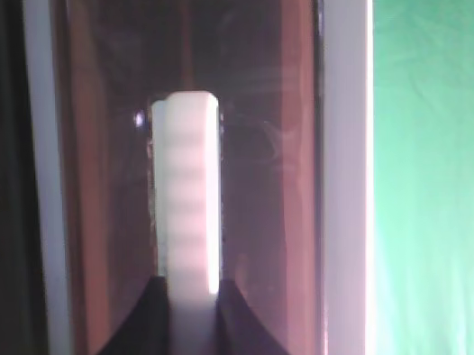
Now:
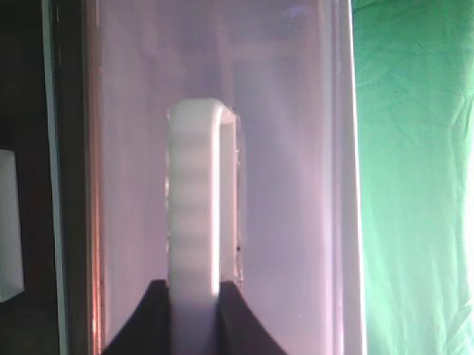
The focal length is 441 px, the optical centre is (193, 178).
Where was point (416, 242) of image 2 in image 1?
[434, 248]
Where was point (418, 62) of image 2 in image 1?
out of view
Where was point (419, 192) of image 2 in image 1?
[441, 180]
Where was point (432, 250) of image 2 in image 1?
[454, 258]
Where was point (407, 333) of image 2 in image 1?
out of view
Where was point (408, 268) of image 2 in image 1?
[421, 281]
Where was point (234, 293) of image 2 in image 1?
on the gripper
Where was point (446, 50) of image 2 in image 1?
out of view
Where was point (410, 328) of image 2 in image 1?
out of view
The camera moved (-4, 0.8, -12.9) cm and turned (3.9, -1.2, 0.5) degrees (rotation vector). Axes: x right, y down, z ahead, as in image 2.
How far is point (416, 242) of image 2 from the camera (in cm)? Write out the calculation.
Same point in image 1: (434, 248)
Lens distortion: small
Corrected for the turn = (434, 248) rotated by (-3.9, 1.2, -0.5) degrees = (450, 278)
Disparity in y = 278 − 242 = 36 px
Pixels from centre = 278 − 178 = 100 px
Depth = (focal length × move down − pixels from centre × move ahead) / disparity = (441 × 0.8 − 100 × (-12.9)) / 36 = (352.8 − (-1290)) / 36 = 1642.8 / 36 = 45.6 cm
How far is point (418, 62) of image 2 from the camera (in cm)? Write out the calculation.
Same point in image 1: out of view, so can't triangulate
Depth by eye ≈ 45.6 cm
